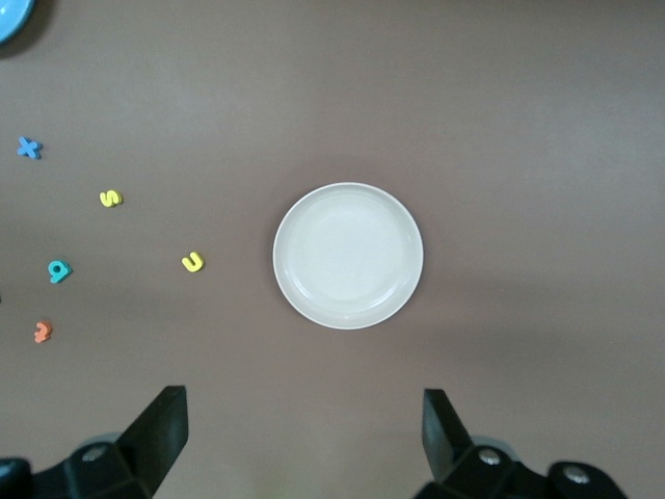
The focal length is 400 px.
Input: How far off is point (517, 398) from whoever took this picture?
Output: 590 mm.
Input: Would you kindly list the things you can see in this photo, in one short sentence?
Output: I can see a round plate, several small letter- or number-shaped pieces, part of a blue object at the top-left corner, and two black gripper fingers on a plain surface.
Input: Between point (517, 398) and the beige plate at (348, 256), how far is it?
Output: 331 mm.
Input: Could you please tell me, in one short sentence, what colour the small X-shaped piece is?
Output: The X-shaped piece is blue.
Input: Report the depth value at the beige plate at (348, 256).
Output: 553 mm.
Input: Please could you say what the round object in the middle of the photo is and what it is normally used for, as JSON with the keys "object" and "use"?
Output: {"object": "plate", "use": "holding or serving food"}
